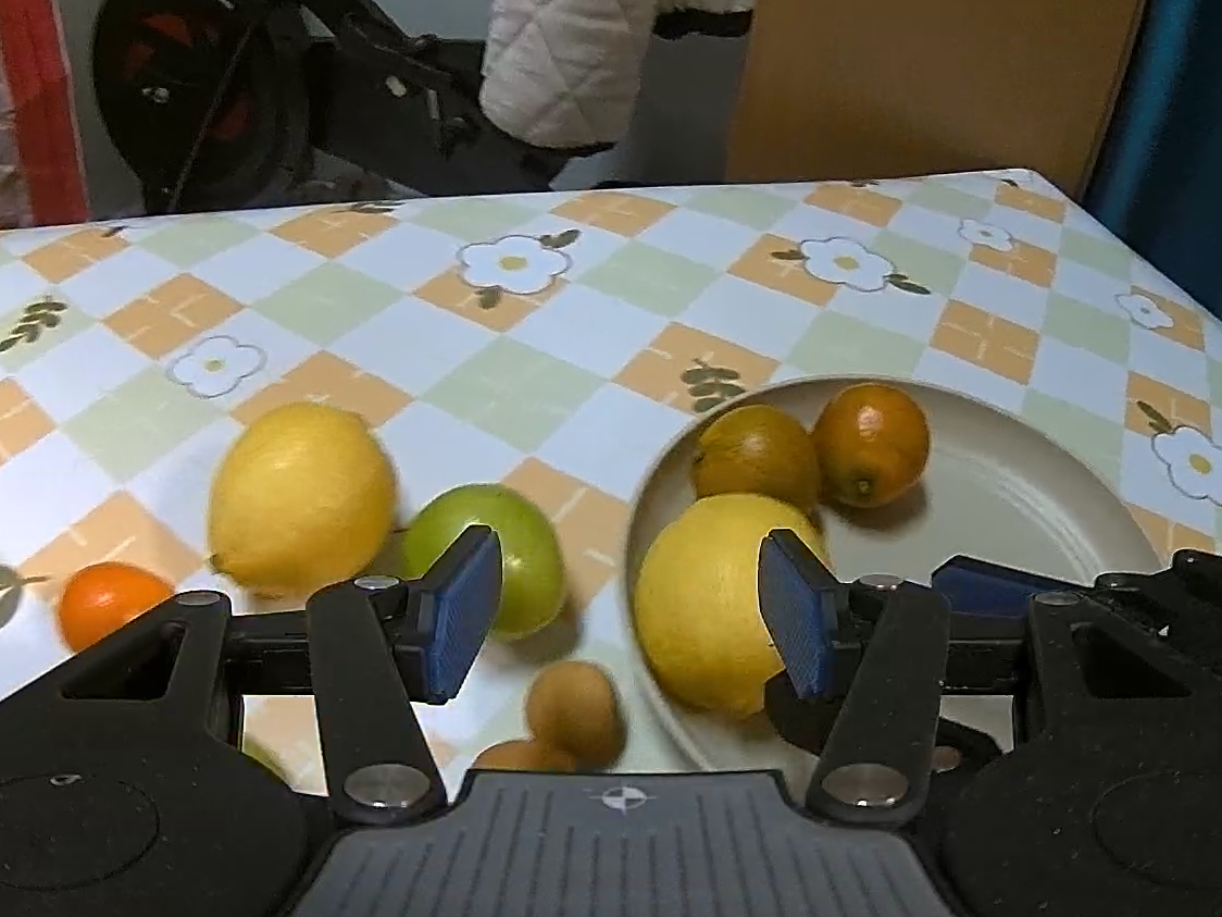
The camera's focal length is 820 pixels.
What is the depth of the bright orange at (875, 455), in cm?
28.2
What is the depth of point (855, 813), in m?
0.057
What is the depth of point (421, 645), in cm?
9.8
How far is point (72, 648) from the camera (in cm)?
18.7
